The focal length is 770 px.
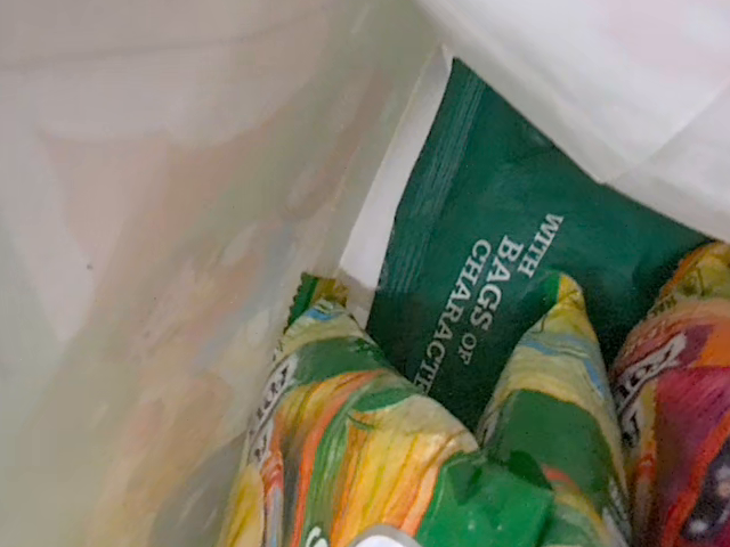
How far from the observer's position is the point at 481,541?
113mm

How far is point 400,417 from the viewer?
0.498 feet

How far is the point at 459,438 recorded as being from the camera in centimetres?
13.8

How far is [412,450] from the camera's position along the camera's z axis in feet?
0.452

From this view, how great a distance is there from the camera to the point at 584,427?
0.138 metres

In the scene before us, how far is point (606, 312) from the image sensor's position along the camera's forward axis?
0.192m

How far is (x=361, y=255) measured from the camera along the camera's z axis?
241mm
